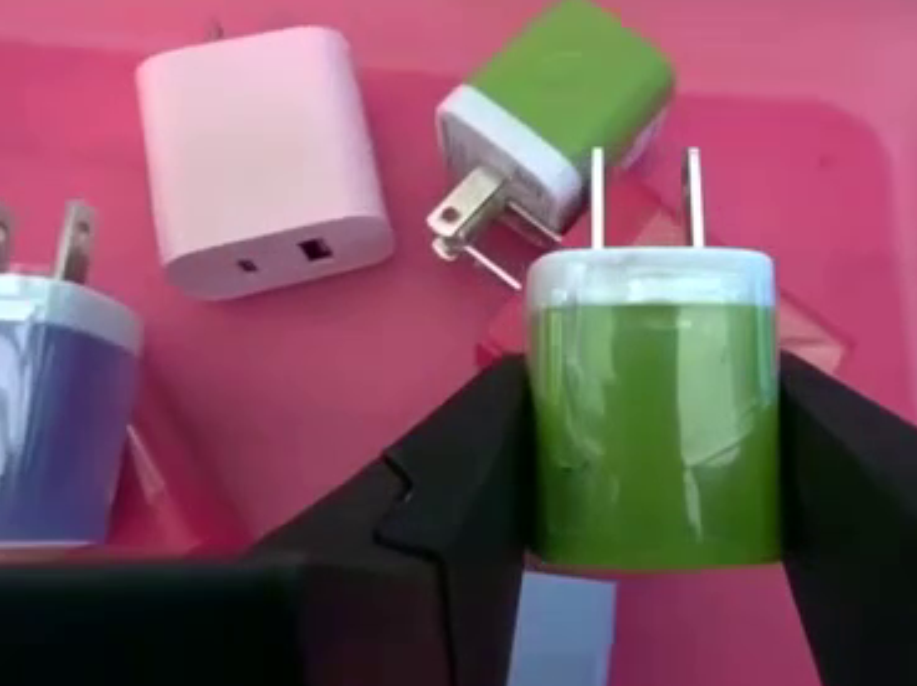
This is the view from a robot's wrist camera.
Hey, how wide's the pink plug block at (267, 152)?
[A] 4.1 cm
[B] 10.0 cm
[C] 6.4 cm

[A]

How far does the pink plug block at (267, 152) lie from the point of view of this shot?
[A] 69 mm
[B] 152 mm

[B]

